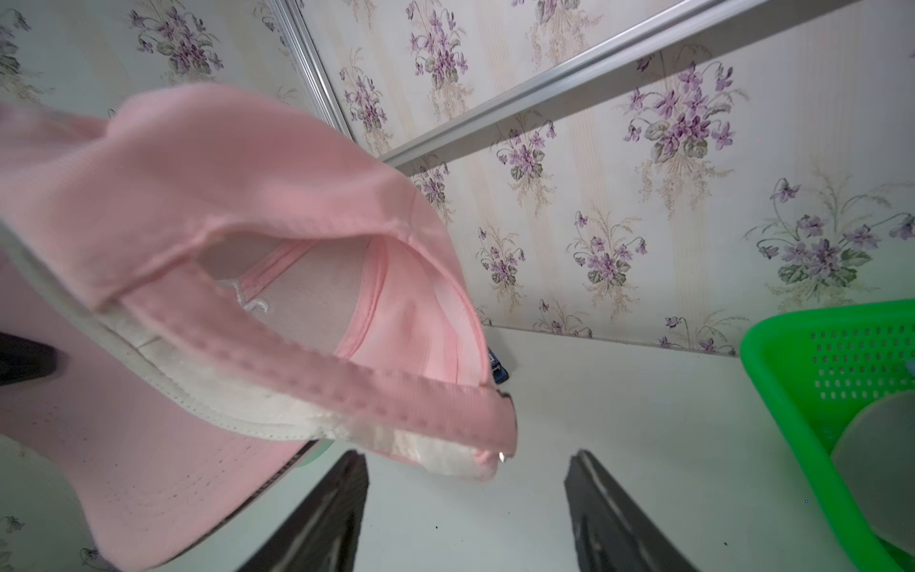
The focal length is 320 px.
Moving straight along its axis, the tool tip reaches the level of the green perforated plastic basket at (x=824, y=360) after 18.9 centimeters.
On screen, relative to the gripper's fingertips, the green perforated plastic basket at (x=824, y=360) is higher.
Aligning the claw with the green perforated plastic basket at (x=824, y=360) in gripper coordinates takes 35.3 centimeters to the right and 11.4 centimeters down.
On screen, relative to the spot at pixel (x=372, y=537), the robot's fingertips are higher.
